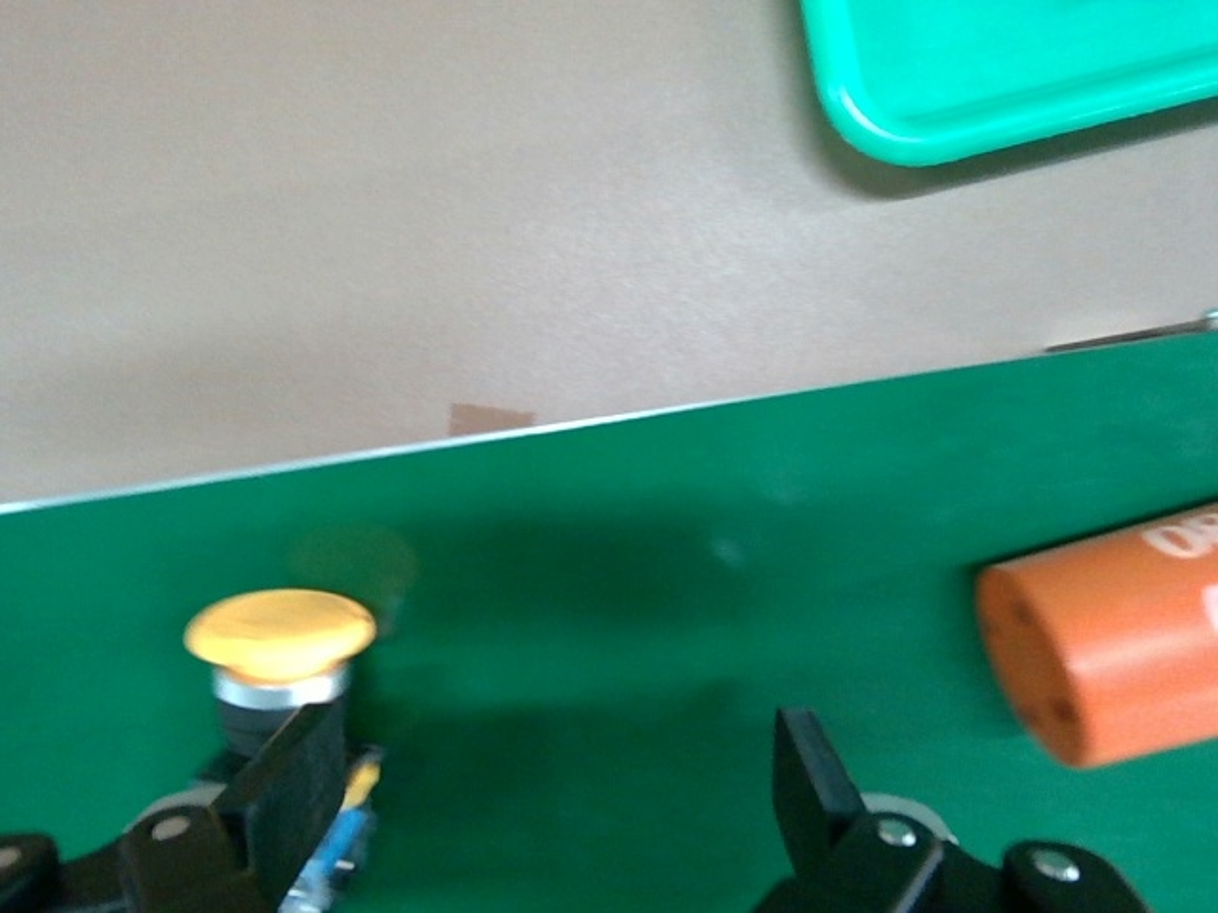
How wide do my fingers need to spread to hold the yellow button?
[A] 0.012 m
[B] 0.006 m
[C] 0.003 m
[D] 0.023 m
[D] 0.023 m
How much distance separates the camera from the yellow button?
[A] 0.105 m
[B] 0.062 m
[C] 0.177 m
[C] 0.177 m
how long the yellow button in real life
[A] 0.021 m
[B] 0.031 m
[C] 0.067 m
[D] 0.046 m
[D] 0.046 m
